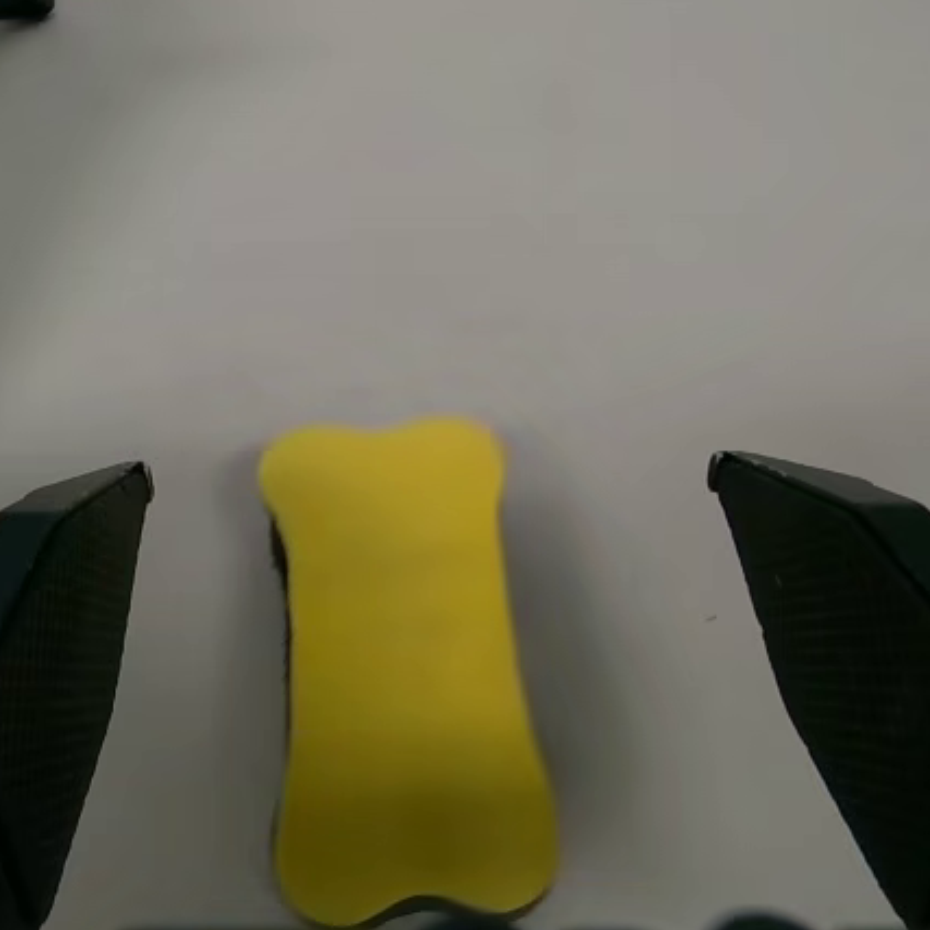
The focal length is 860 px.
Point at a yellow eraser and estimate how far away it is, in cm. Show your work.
Pixel: (417, 806)
Opposite edges: (290, 679), (514, 663)
Size in pixels = √((514 - 290)² + (679 - 663)²) = 225 px
True size ≈ 3.1 cm
Depth = focal length · true size / size in pixels = 860 · 3.1 / 225 = 11.8 cm
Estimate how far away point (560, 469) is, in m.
0.145
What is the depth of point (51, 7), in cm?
21.9
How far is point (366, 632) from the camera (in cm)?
12.0
